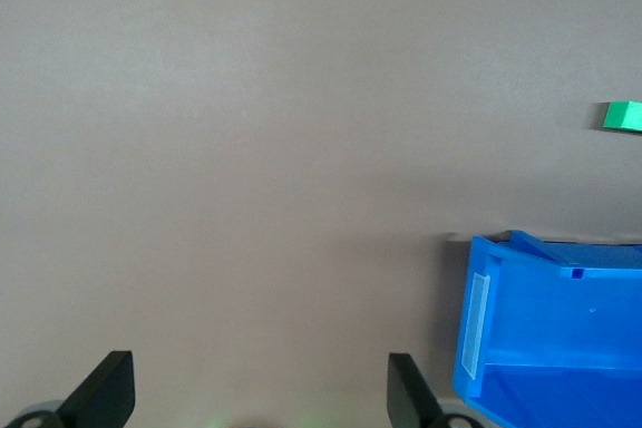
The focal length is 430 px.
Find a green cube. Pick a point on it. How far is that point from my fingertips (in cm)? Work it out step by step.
Where the fingertips would meet: pixel (261, 380), depth ≈ 16.4 cm
Green cube: pixel (623, 117), depth ≈ 56.0 cm
Ahead = object depth − fingertip depth = 56.0 − 16.4 = 39.6 cm
Right of the fingertips ≈ 44.9 cm
Down from the fingertips ≈ -19.3 cm
Total distance = √(ahead² + right² + down²) = √(39.6² + 44.9² + (-19.3)²) = 62.9 cm
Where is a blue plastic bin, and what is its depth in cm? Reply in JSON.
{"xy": [548, 352], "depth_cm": 67.4}
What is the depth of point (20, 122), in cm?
62.1
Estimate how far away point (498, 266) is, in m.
0.573
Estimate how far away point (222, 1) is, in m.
0.573
